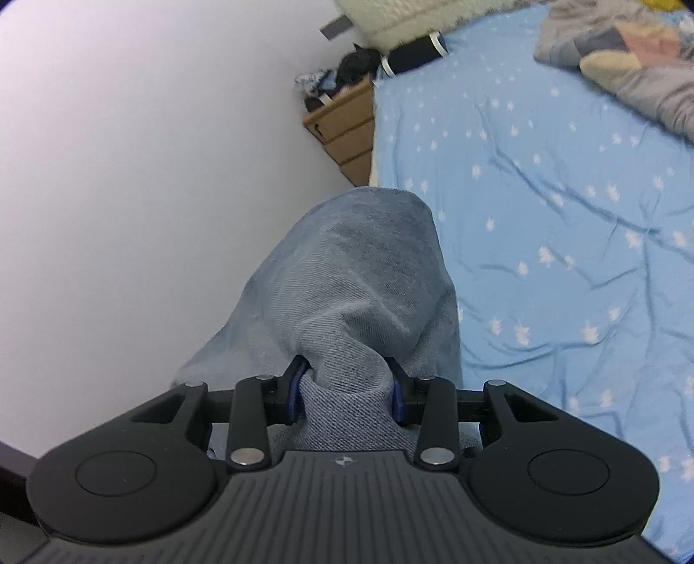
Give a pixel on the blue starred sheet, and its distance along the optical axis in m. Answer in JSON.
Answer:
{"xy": [542, 208], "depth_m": 0.533}

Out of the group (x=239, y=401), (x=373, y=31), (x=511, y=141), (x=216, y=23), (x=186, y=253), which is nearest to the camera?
(x=239, y=401)

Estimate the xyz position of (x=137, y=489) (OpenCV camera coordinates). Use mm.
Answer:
(-37, 36, 40)

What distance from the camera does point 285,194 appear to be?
1253 millimetres

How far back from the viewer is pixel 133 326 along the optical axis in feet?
2.279

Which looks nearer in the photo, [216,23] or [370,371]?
[370,371]

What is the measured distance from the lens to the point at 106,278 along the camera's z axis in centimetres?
65.2

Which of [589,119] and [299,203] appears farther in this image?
[299,203]

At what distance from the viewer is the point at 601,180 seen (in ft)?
1.506

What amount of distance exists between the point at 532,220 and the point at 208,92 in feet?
3.809

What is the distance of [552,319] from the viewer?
442mm

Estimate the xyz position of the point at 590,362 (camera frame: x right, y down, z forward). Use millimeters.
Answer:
(367, 115, 372)

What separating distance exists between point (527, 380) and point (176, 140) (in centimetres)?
112.5

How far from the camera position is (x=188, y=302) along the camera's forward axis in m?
0.845

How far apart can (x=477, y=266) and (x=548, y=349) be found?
0.701 feet

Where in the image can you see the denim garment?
[347,278]

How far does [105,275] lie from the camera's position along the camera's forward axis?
2.133 feet

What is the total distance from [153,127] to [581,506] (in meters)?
1.137

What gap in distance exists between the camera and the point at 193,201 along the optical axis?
906 millimetres
